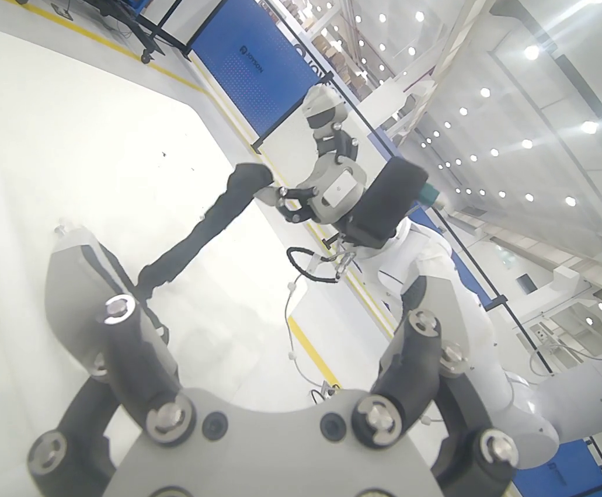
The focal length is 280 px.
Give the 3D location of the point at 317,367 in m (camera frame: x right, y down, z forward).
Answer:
(0.101, 0.748, 1.801)

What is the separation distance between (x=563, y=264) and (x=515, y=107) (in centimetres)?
293.0

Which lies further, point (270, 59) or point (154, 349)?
point (270, 59)

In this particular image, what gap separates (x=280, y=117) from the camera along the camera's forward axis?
292.0 centimetres

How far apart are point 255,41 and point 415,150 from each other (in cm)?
442.5

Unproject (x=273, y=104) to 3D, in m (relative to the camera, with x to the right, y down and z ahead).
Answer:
(-0.291, -1.555, 2.902)

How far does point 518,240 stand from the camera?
5613 mm

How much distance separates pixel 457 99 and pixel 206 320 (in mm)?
6394

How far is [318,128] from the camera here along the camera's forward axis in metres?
0.292

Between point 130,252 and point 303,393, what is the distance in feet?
4.366

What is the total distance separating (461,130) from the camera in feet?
18.476

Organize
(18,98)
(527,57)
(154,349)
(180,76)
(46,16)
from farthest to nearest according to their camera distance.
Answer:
(527,57), (180,76), (46,16), (18,98), (154,349)

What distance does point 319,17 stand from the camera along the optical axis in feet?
16.290

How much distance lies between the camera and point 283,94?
285.0cm

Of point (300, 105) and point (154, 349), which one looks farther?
point (300, 105)

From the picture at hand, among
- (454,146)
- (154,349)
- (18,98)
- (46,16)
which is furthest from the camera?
(454,146)

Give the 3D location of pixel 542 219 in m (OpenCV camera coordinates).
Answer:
(4.673, -0.560, 5.532)

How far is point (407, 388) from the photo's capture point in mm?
72

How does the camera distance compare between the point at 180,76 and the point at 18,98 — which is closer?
the point at 18,98

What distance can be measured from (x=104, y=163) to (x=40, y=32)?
6.125ft

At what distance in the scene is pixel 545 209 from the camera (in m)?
5.320

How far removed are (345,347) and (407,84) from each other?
452.5cm

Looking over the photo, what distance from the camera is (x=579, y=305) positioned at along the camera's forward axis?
15.191 ft
